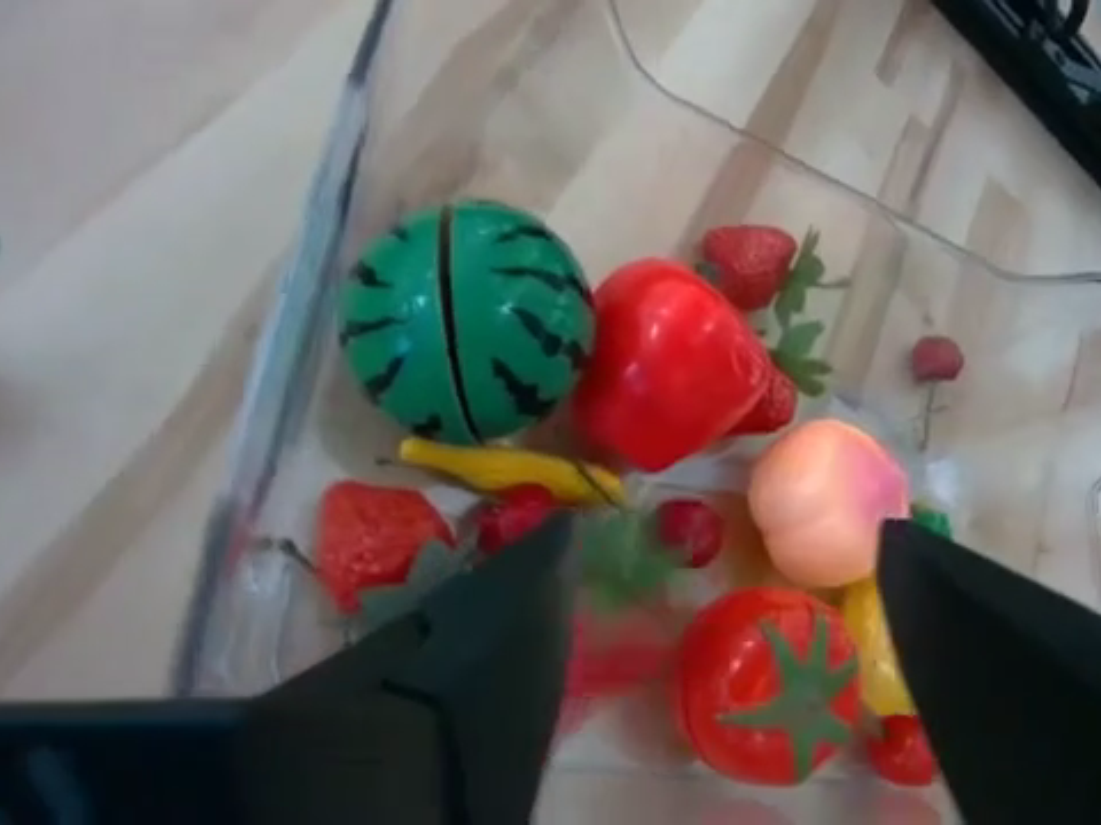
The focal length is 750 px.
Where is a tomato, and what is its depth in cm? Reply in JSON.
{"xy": [783, 679], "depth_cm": 19.2}
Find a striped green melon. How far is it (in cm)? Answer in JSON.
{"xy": [466, 321], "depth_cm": 16.5}
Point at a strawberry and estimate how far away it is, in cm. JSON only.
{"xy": [751, 262], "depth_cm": 26.6}
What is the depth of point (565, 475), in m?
0.206
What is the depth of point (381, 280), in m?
0.165
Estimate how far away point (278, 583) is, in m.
0.184
